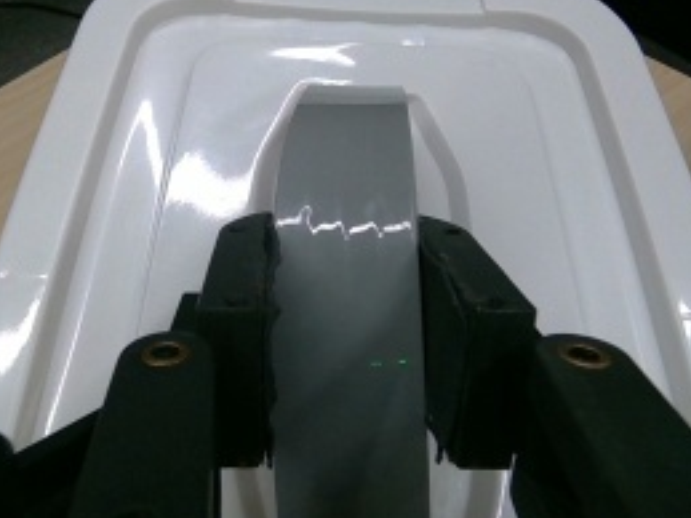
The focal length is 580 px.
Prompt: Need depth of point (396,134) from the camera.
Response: 0.109 metres.

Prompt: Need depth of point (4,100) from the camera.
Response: 0.402 metres.

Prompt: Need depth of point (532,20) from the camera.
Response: 0.186 metres.

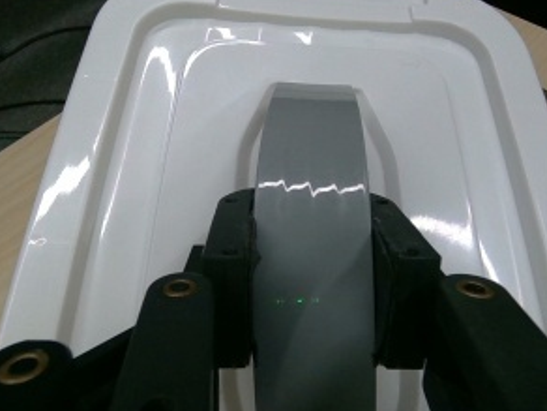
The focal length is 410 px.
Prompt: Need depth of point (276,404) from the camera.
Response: 0.080 metres.

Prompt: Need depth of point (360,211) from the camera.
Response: 0.089 metres.

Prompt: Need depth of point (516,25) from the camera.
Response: 0.440 metres.

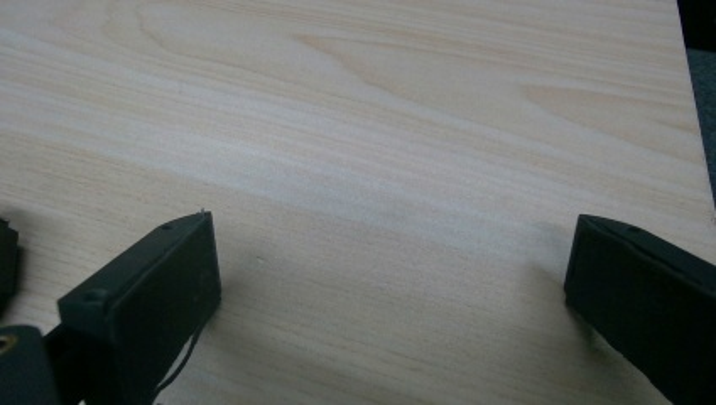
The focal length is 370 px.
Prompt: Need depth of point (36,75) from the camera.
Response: 0.136 metres.

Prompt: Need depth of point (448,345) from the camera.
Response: 0.092 metres.

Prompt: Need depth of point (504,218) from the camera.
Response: 0.108 metres.

